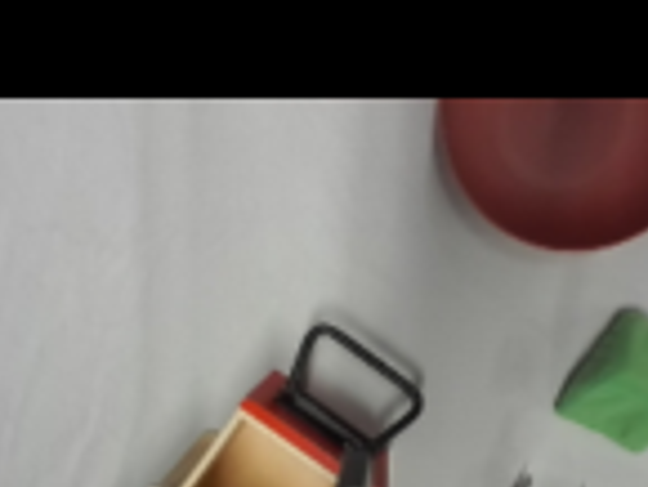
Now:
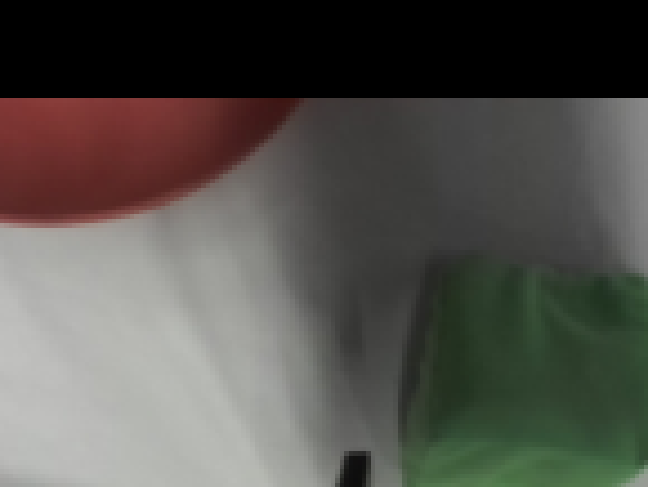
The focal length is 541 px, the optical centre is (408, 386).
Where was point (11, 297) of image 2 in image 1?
[424, 250]
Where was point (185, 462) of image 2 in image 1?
[454, 354]
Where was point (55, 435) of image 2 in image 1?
[403, 318]
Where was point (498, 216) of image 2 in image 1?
[644, 300]
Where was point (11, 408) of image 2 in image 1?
[391, 298]
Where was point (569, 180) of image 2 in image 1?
out of view
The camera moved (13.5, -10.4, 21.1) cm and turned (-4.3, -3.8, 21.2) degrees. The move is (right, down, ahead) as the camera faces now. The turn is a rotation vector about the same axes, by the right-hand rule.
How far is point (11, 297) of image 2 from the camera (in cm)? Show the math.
Same point in image 1: (424, 250)
Lens distortion: small
With the camera's turn undone = (424, 250) rotated by (4.3, 3.8, -21.2) degrees = (401, 204)
Shift in x = 401 - 11 = 390 px
Pixels from centre = 401 - 408 = -7 px
Depth = (focal length × move right - pixels from centre × move ahead) / shift = (541 × 13.5 - (-7) × 21.1) / 390 = (7303.5 - (-147.7)) / 390 = 7451.2 / 390 = 19.1 cm
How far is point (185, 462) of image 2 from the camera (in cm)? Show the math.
Same point in image 1: (454, 354)
Lens distortion: small
With the camera's turn undone = (454, 354) rotated by (4.3, 3.8, -21.2) degrees = (468, 292)
Shift in x = 468 - 185 = 283 px
Pixels from centre = 468 - 408 = 60 px
Depth = (focal length × move right - pixels from centre × move ahead) / shift = (541 × 13.5 - 60 × 21.1) / 283 = (7303.5 - 1266) / 283 = 6037.5 / 283 = 21.3 cm
